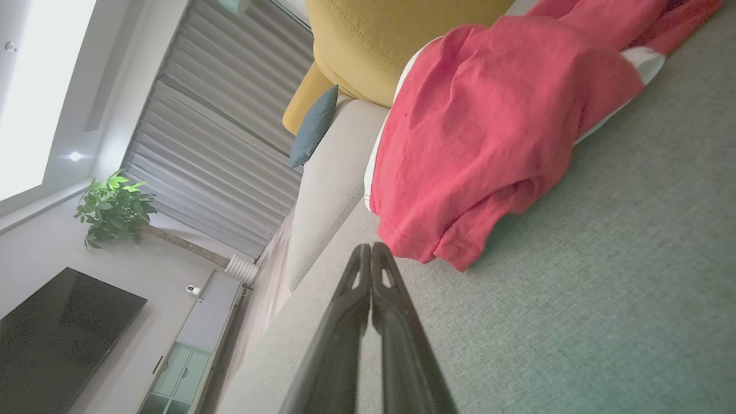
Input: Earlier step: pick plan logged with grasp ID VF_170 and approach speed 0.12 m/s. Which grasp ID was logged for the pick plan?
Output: The logged grasp ID was VF_170.
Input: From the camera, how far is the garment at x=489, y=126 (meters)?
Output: 0.162 meters.
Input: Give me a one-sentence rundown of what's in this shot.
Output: A tilted living-room view from a gripper camera shows a crumpled red and white garment on a light grey sofa, with yellow cushions, a blue-grey pillow, closed blinds, a potted plant and a wall-mounted TV behind it.
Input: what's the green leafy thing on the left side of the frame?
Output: It's a potted plant with a woody trunk.
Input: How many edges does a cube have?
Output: 12 edges
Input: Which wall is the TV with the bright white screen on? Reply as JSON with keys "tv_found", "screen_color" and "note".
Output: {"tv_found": true, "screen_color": "black", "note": "The TV screen is dark, not bright white; it's on the pale wall at the lower left of the image."}
